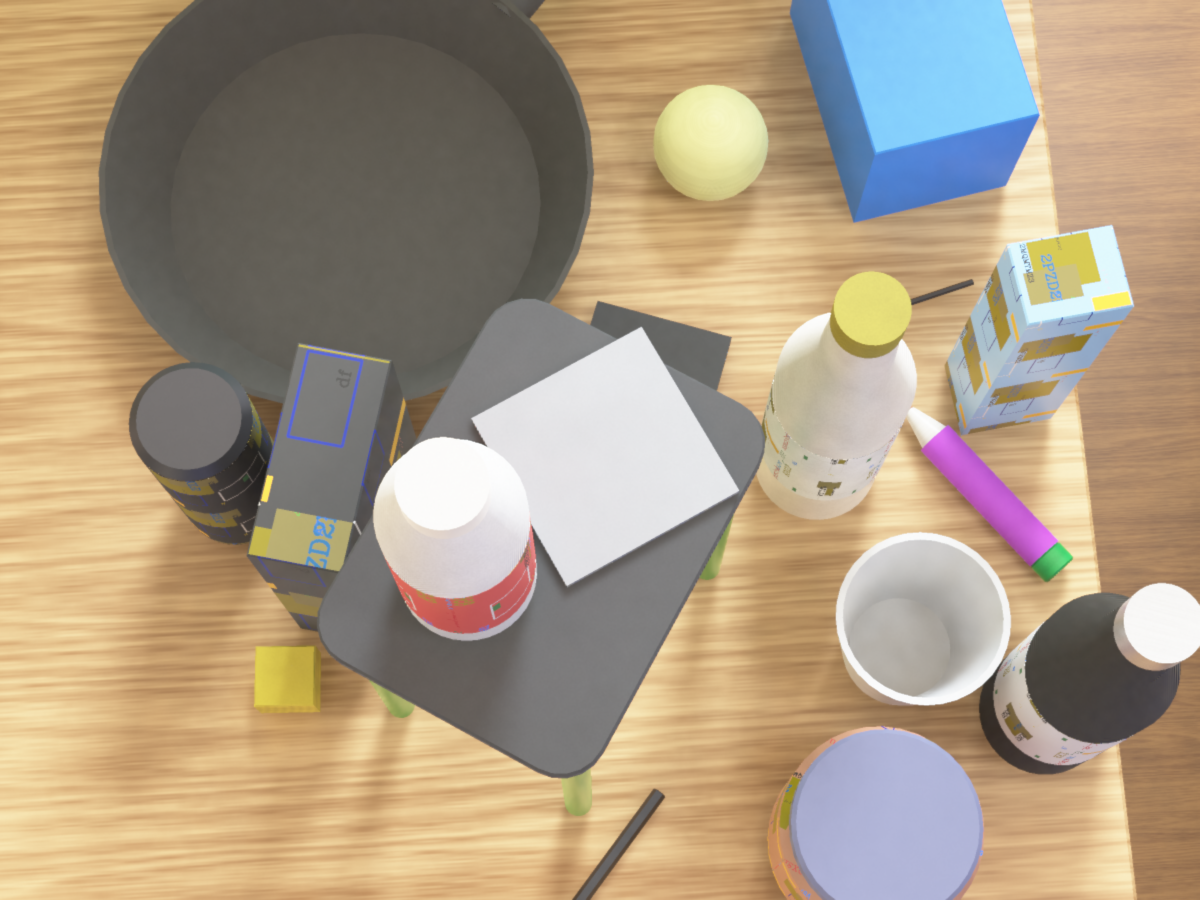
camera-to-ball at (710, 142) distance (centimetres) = 104.5
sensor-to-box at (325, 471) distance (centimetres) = 88.8
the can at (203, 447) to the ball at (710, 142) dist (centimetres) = 29.3
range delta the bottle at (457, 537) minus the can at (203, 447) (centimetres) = -22.8
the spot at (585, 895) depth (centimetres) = 100.2
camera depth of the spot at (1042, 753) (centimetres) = 96.5
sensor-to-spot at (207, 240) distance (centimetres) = 108.6
